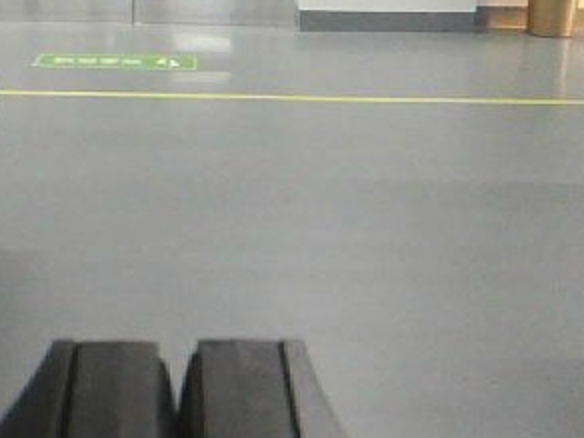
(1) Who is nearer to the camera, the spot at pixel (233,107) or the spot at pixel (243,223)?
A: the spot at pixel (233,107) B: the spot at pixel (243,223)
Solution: B: the spot at pixel (243,223)
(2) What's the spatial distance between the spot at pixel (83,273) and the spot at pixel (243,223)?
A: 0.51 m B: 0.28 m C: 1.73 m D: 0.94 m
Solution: A: 0.51 m
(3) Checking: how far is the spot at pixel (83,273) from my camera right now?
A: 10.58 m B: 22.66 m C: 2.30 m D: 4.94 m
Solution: C: 2.30 m
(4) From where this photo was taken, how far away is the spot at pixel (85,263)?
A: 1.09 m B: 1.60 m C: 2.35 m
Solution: C: 2.35 m
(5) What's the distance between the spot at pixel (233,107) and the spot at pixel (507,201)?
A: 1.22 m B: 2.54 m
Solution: A: 1.22 m
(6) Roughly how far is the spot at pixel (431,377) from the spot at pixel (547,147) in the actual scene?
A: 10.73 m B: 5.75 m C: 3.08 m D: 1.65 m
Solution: D: 1.65 m
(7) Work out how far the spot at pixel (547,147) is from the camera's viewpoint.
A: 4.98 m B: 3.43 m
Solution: B: 3.43 m
